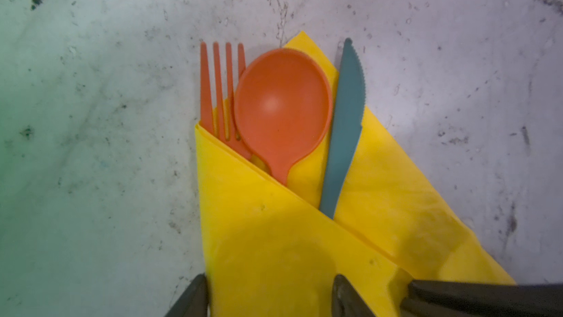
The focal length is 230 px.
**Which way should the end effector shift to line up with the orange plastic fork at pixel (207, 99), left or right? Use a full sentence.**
The lateral correction needed for the orange plastic fork at pixel (207, 99) is to the left.

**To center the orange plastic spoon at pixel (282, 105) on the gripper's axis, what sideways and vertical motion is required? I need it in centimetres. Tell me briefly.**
Move 0.5 centimetres to the right and 6.2 centimetres up.

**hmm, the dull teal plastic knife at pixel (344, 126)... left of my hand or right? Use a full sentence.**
For alignment with the dull teal plastic knife at pixel (344, 126), the direction of travel is right.

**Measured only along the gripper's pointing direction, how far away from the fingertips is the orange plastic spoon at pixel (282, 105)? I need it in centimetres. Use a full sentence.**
Measured along the approach axis, the fingertips are short of the orange plastic spoon at pixel (282, 105) by 3.6 centimetres.

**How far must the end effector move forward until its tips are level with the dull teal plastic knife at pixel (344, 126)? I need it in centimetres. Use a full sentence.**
Along the tool axis, the dull teal plastic knife at pixel (344, 126) sits beyond the tool tip by 3.9 centimetres.

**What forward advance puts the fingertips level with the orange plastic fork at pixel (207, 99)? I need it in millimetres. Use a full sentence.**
Depth-wise, along the approach, the orange plastic fork at pixel (207, 99) lies in front of the fingers by 46 millimetres.

